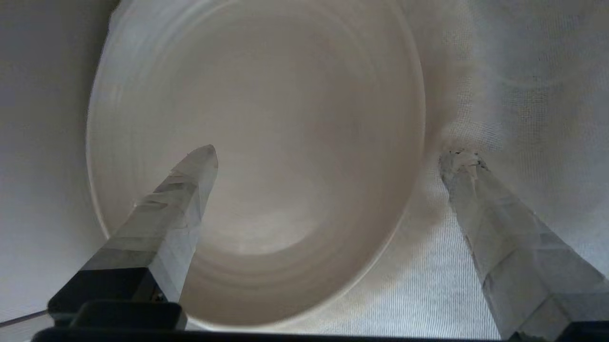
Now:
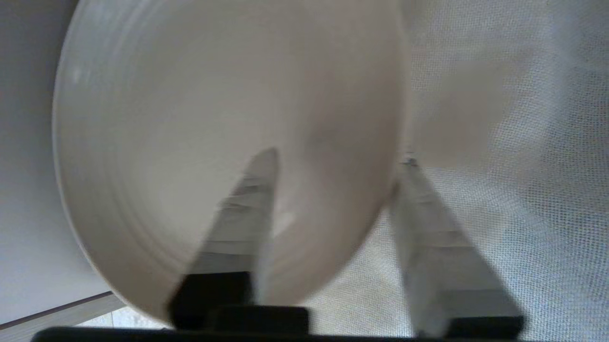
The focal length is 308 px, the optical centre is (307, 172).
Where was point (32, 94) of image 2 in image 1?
[52, 112]
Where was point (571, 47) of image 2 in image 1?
[499, 72]
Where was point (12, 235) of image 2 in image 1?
[32, 238]
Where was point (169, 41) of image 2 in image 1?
[173, 65]
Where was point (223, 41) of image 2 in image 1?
[221, 65]
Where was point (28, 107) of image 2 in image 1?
[48, 124]
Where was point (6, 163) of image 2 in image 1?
[29, 173]
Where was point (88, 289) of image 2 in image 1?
hidden
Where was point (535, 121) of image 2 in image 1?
[473, 131]
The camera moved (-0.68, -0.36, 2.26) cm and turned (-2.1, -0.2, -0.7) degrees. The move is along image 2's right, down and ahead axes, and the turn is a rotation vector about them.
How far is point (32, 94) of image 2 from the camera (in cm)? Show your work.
In image 1: (52, 112)
Lens distortion: small
Without the rotation = (52, 112) rotated by (2.1, 0.2, 0.7) degrees = (53, 97)
Parallax in x = 53 − 32 = 21 px
Pixels from centre = 53 − 307 = -254 px
Depth = (focal length × move right − pixels from centre × move ahead) ÷ parallax = (308 × (-0.68) − (-254) × 2.26) ÷ 21 = (-209.44 − (-574.04)) ÷ 21 = 364.6 ÷ 21 = 17.4 cm
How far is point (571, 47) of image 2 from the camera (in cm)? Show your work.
In image 1: (499, 72)
Lens distortion: small
Without the rotation = (499, 72) rotated by (2.1, 0.2, 0.7) degrees = (504, 62)
Parallax in x = 504 − 571 = -67 px
Pixels from centre = 504 − 307 = 197 px
Depth = (focal length × move right − pixels from centre × move ahead) ÷ parallax = (308 × (-0.68) − 197 × 2.26) ÷ (-67) = (-209.44 − 445.22) ÷ (-67) = -654.66 ÷ (-67) = 9.8 cm
